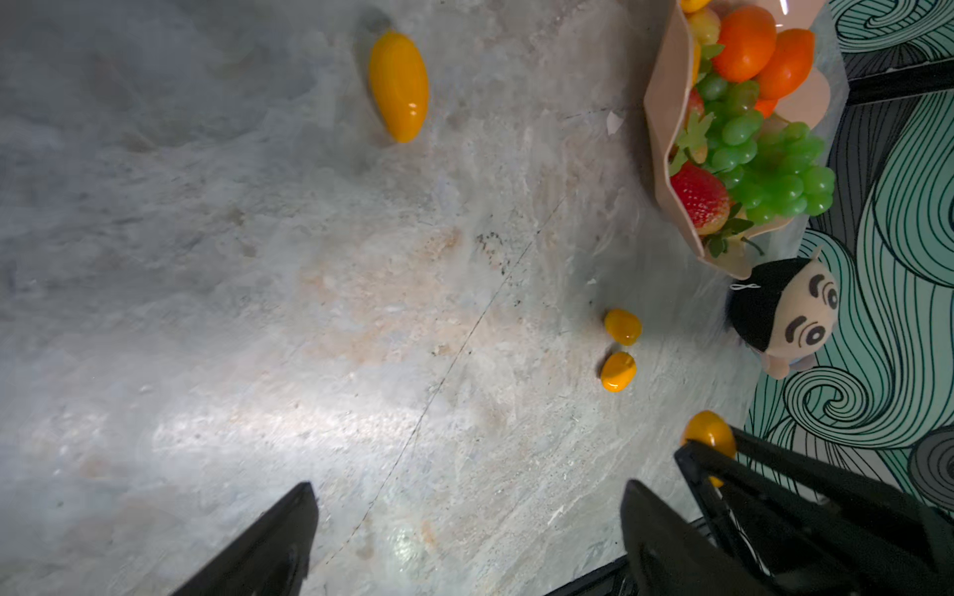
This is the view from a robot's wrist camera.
hand lined up w/ the longer yellow fruit at pixel x=395, y=69 to within 5 cm? Answer yes or no.
No
Need the left-right offset of the small yellow-orange oval fruit at pixel x=617, y=373 wrt the fingertips. Use centimeters. A rough figure will do. Reply in plain English.
13 cm right to line up with the small yellow-orange oval fruit at pixel x=617, y=373.
Fingertips to the fruit bowl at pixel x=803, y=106: how far (centimeters)? A rough figure will do. Reply in plain English.
Close to 43 cm.
Report the distance the longer yellow fruit at pixel x=395, y=69 lies ahead of the fingertips along the gripper's heading. Use centimeters. A rough figure will do. Reply in plain English.
I'd say 10 cm.
How far forward until the jaws are level with the small yellow-orange oval fruit at pixel x=617, y=373 (centimeters)? A rough figure will do. Reply in plain English.
The small yellow-orange oval fruit at pixel x=617, y=373: 17 cm.
